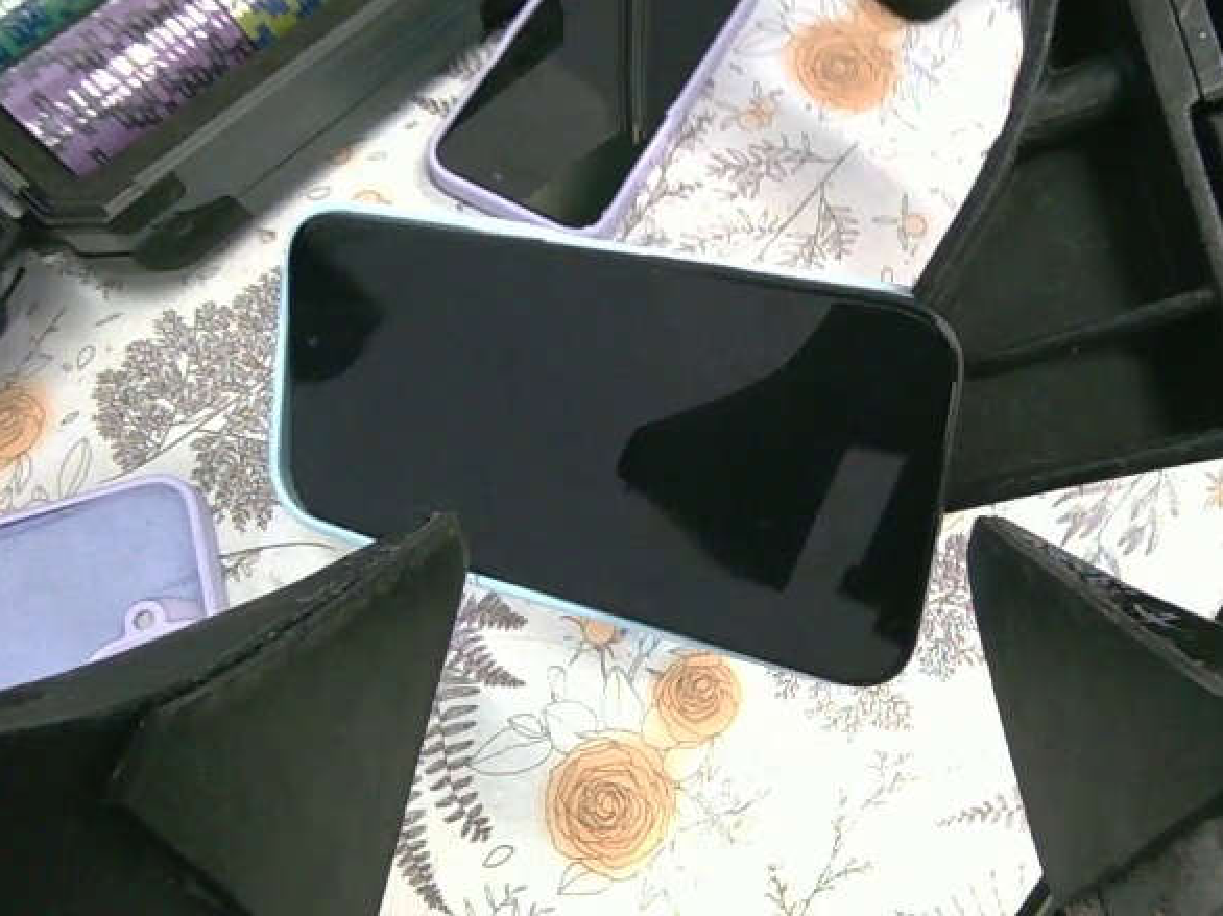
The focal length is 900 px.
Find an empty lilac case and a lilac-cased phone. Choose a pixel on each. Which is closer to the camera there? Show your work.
Empty lilac case: at (19, 583), depth ≈ 27.7 cm
Lilac-cased phone: at (591, 61), depth ≈ 34.4 cm
Comparison: 27.7 < 34.4
Answer: empty lilac case
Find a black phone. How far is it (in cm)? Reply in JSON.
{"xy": [622, 439], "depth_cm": 17.2}
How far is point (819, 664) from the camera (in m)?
0.17
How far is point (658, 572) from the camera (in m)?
0.17
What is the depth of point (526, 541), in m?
0.18
